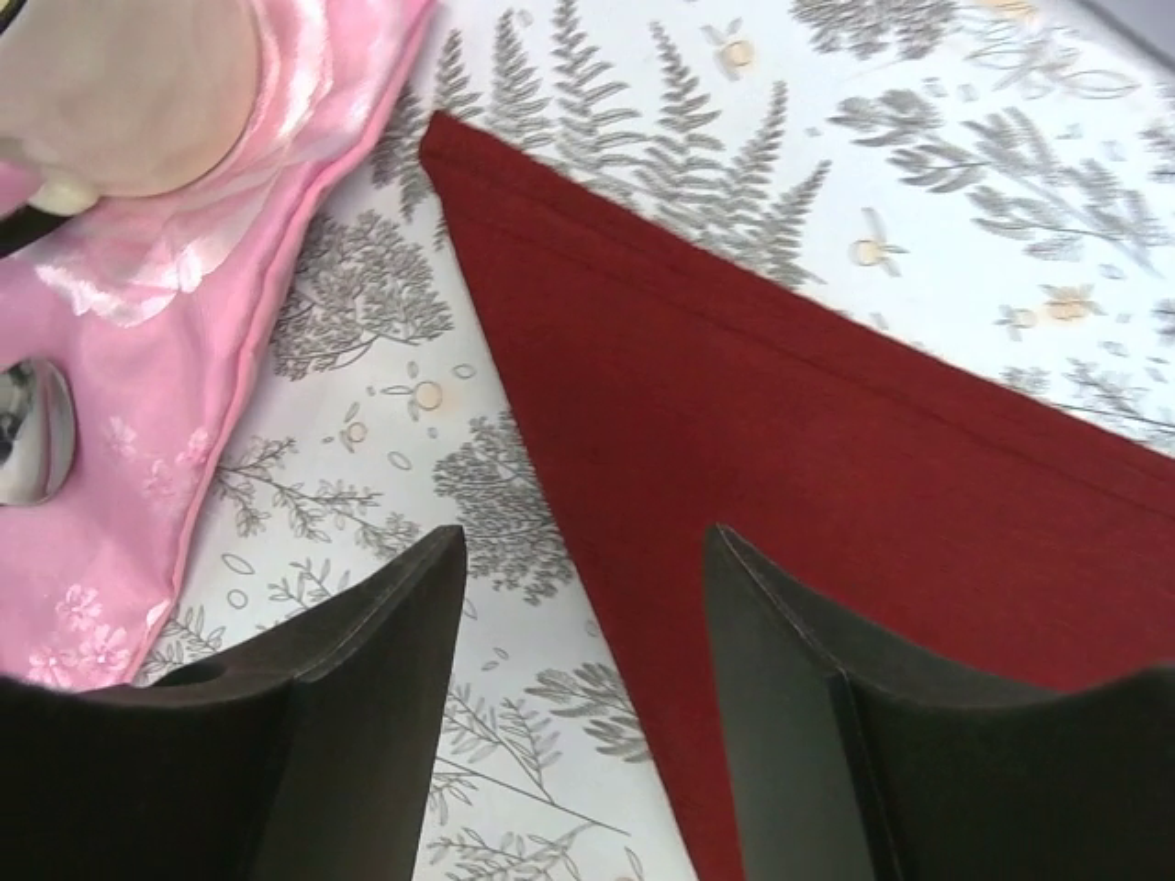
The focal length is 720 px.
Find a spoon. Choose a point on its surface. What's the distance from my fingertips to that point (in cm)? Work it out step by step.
Where the fingertips would meet: pixel (581, 541), depth ≈ 14.9 cm
Spoon: pixel (39, 430), depth ≈ 21.5 cm
Forward = object depth − fingertip depth = 21.5 − 14.9 = 6.6 cm
Right of the fingertips ≈ -16.4 cm
Down from the fingertips ≈ -2.5 cm
Straight-line distance = √(forward² + right² + down²) = √(6.6² + (-16.4)² + (-2.5)²) = 17.9 cm
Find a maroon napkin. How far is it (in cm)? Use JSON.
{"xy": [687, 395], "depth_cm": 22.4}
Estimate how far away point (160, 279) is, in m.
0.209
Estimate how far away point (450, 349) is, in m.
0.228
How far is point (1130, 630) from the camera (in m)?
0.220
